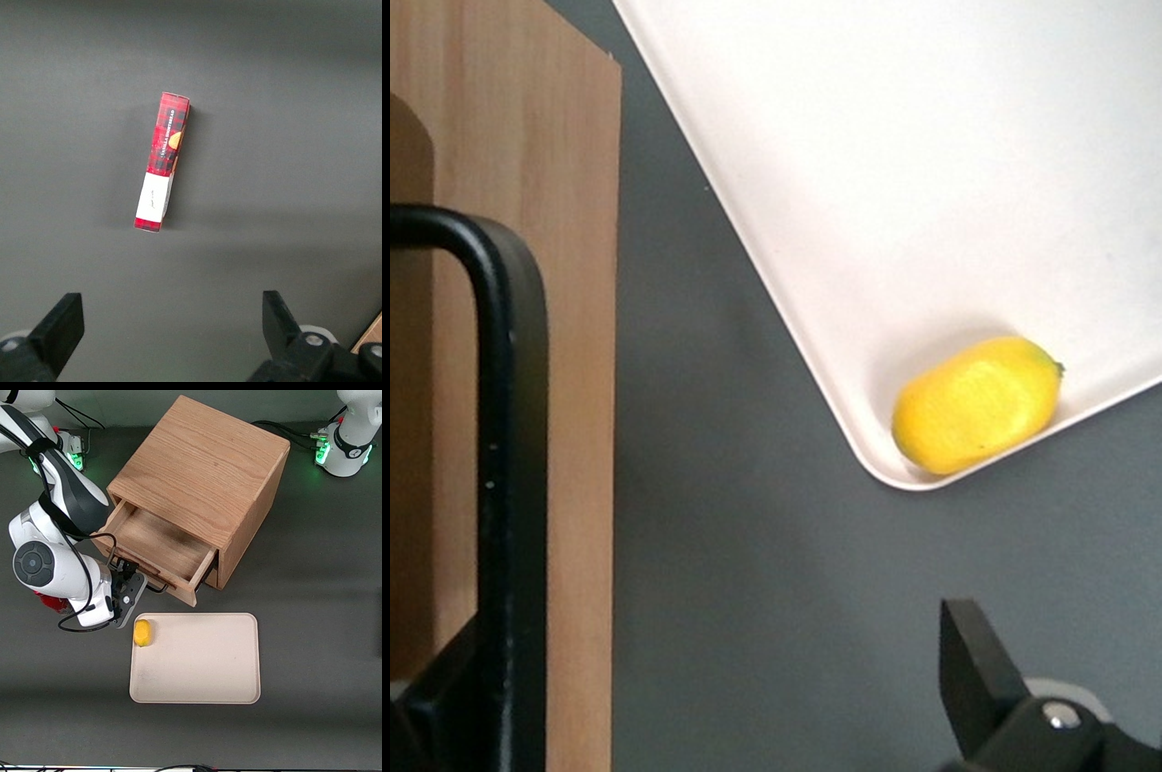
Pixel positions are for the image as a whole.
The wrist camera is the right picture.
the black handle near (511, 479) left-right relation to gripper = left
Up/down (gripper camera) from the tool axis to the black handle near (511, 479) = up
